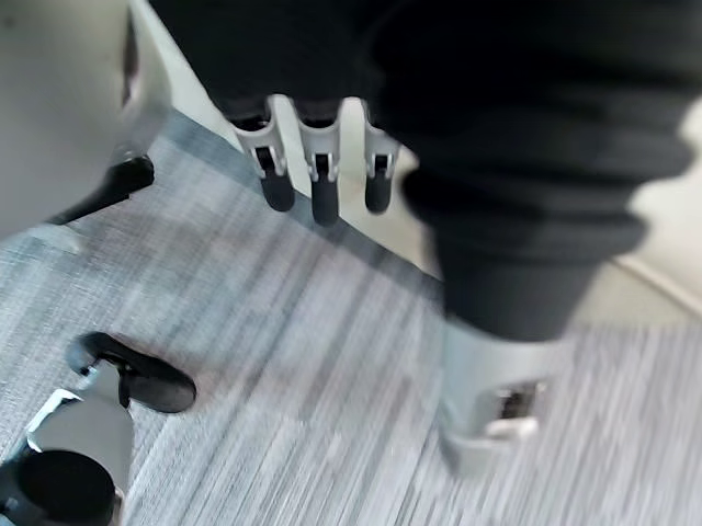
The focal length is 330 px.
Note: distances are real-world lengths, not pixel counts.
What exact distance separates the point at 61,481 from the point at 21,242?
1.276ft

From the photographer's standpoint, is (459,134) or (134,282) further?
(134,282)

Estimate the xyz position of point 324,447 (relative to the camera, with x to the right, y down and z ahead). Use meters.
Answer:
(-0.072, 0.343, 0.646)

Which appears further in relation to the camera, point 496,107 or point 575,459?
point 575,459

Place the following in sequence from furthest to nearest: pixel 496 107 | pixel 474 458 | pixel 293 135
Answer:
pixel 293 135 → pixel 474 458 → pixel 496 107

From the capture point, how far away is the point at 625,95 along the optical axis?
0.271 ft

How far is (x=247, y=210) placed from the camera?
59.8 centimetres

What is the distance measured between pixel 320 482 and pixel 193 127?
27.14 inches

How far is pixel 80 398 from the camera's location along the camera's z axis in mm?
387

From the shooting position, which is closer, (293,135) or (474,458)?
(474,458)

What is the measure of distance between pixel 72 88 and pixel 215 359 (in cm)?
47.8

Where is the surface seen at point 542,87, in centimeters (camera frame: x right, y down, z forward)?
(4.4, -4.5, 8.2)

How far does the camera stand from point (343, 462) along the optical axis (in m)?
0.663

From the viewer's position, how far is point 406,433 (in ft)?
2.389

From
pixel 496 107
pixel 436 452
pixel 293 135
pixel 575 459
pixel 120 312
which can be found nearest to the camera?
pixel 496 107

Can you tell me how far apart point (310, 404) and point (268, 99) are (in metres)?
0.617

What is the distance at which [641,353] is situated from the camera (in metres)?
1.220

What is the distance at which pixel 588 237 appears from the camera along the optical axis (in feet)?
0.338

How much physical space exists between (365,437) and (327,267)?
1.181 feet

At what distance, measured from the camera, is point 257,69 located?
0.286ft

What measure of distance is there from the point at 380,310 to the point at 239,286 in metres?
0.285

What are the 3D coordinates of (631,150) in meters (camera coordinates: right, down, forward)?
(0.073, -0.033, 0.091)

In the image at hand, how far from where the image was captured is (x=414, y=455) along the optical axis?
2.419 feet
